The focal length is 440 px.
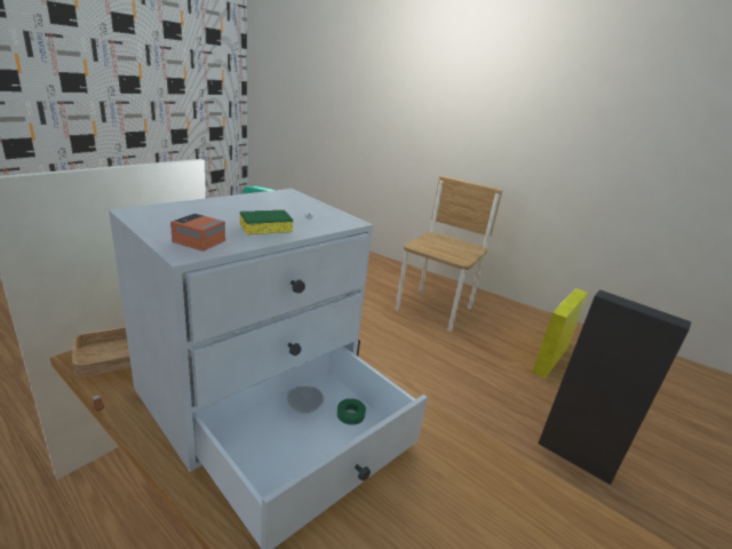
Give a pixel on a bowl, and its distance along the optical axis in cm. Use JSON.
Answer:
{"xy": [305, 399], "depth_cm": 108.9}

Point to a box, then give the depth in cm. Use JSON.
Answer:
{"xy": [198, 231], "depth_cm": 74.7}

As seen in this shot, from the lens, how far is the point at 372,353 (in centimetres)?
245.2

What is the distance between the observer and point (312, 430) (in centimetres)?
100.6

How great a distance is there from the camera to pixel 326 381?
1.17m

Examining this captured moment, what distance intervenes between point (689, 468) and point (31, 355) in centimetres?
260.8

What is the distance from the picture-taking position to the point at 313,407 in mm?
1067

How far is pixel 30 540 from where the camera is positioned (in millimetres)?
1363

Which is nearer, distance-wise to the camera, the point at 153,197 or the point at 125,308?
the point at 125,308

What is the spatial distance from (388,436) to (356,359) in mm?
243

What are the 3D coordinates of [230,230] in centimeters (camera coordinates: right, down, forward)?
(-26.7, -8.7, 86.3)

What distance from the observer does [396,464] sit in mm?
966

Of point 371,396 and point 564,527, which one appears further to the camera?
point 371,396

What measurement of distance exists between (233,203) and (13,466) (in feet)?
4.63

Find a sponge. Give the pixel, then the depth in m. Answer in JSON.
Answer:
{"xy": [265, 222], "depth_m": 0.856}

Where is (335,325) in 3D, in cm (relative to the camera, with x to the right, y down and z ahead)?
(-7.0, 11.8, 101.8)

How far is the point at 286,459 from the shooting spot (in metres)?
0.93

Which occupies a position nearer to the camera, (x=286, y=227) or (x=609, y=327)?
(x=286, y=227)

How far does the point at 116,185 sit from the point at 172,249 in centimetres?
78.6

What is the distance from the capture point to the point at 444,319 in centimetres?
288.8
